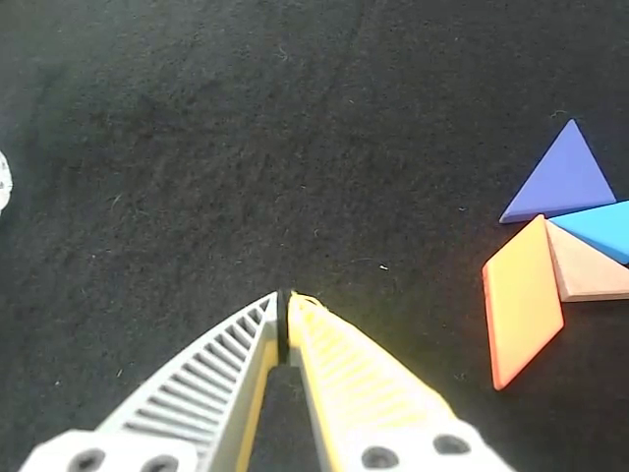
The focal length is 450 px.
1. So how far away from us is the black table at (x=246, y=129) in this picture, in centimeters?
From the viewpoint of this photo, the black table at (x=246, y=129) is 22.8 cm away.
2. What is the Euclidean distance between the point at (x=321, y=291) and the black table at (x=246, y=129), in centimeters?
The point at (x=321, y=291) and the black table at (x=246, y=129) sit about 9.7 cm from each other.
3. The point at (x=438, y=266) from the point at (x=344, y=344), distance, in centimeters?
In the real scene, the point at (x=438, y=266) and the point at (x=344, y=344) are separated by 8.8 cm, point to point.
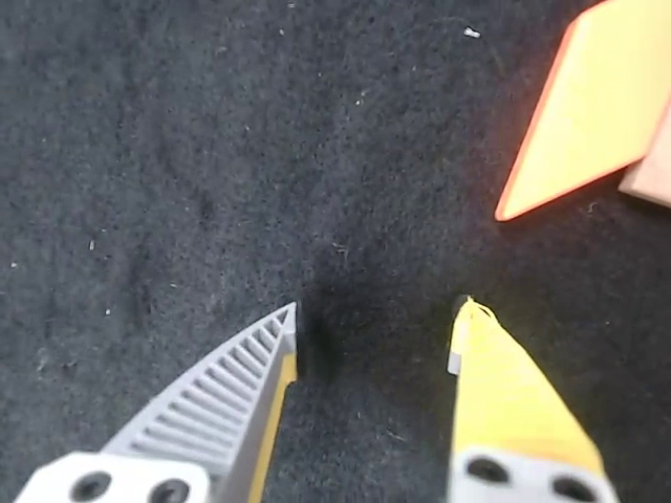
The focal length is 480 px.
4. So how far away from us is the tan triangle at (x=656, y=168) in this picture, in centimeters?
From the viewpoint of this photo, the tan triangle at (x=656, y=168) is 10.7 cm away.
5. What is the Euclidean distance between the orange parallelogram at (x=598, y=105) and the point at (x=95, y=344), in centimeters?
The orange parallelogram at (x=598, y=105) and the point at (x=95, y=344) sit about 14.1 cm from each other.
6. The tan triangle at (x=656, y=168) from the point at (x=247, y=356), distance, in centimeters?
In the real scene, the tan triangle at (x=656, y=168) and the point at (x=247, y=356) are separated by 10.0 cm, point to point.
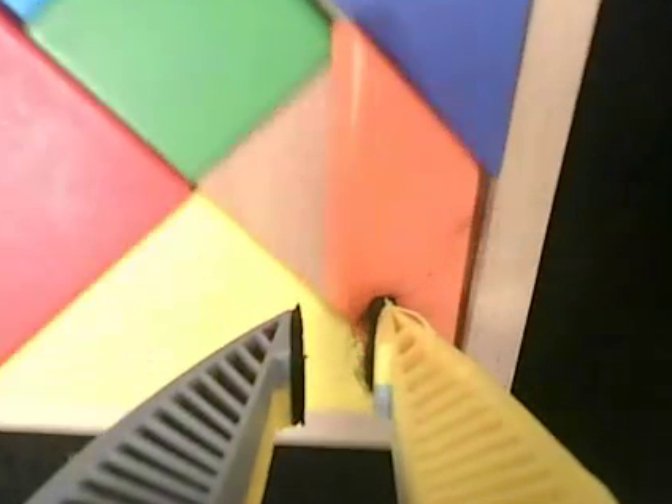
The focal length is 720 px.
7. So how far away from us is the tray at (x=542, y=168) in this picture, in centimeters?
From the viewpoint of this photo, the tray at (x=542, y=168) is 12.1 cm away.
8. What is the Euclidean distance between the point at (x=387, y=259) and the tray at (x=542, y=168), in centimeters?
The point at (x=387, y=259) and the tray at (x=542, y=168) sit about 3.1 cm from each other.
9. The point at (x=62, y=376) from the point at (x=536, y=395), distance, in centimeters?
In the real scene, the point at (x=62, y=376) and the point at (x=536, y=395) are separated by 9.5 cm, point to point.
